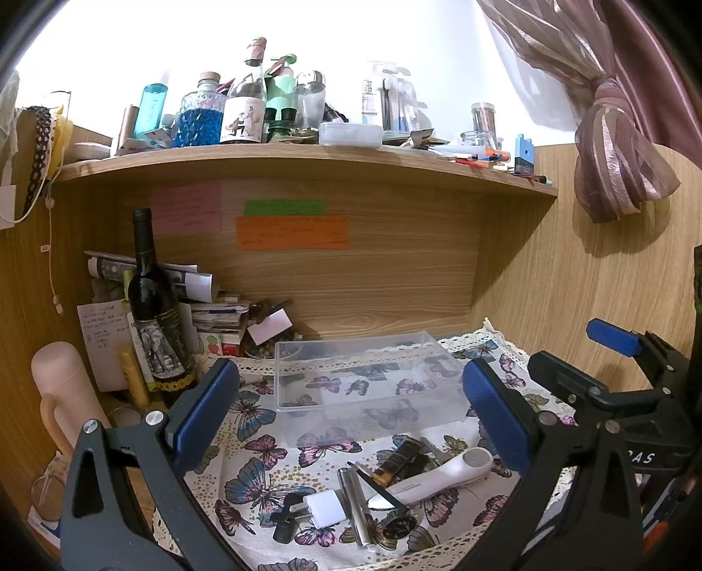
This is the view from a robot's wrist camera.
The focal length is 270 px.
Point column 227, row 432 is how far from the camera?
approx. 0.291 m

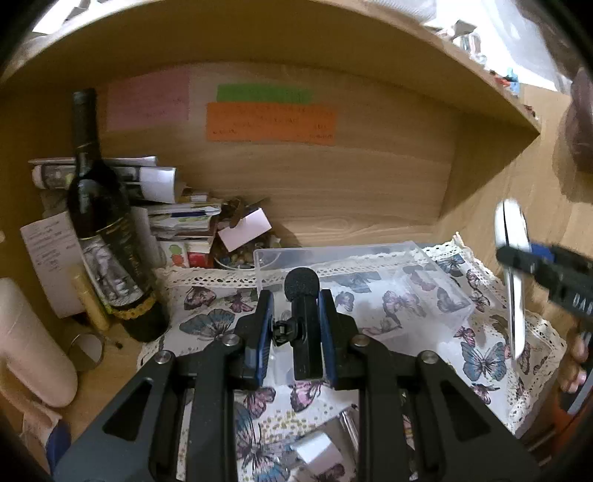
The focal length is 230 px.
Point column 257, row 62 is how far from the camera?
approx. 0.258 m

